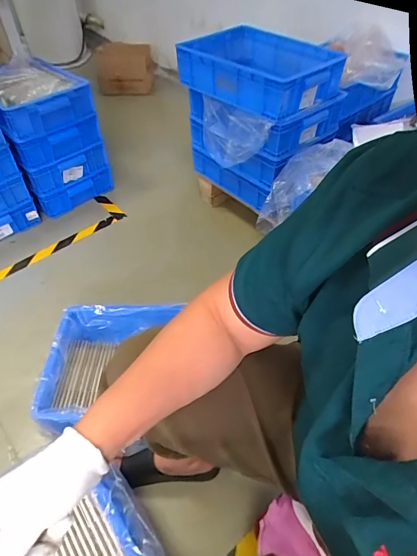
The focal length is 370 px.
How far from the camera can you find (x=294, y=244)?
11.47 inches

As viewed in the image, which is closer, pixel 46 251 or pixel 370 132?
pixel 370 132

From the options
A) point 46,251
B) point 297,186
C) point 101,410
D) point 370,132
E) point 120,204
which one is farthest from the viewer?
point 120,204

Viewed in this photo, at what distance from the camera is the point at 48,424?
0.78m

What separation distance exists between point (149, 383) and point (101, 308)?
2.124 ft

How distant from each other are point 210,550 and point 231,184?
976 mm

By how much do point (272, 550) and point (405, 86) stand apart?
4.729ft

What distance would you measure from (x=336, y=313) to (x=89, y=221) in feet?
4.53

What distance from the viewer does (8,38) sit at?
140.1 cm

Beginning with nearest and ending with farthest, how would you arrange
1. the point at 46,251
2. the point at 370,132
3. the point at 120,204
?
1. the point at 370,132
2. the point at 46,251
3. the point at 120,204

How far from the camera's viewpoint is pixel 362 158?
0.887ft

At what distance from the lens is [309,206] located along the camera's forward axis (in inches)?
11.35

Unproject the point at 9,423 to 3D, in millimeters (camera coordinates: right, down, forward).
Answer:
(-482, 352, 886)

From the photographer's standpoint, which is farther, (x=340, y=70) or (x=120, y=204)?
(x=120, y=204)

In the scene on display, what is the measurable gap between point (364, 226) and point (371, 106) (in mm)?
1220

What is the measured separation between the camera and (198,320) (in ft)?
1.37

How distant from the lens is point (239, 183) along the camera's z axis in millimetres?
1186

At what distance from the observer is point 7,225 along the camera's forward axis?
1268mm

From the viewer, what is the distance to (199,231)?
4.708ft

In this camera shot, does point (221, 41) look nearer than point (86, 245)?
Yes

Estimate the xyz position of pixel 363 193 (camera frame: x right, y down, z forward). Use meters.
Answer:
(0.107, -0.058, 0.253)

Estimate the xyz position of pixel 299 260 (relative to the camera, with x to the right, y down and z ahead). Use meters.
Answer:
(0.071, -0.014, 0.285)

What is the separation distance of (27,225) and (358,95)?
1.22 meters
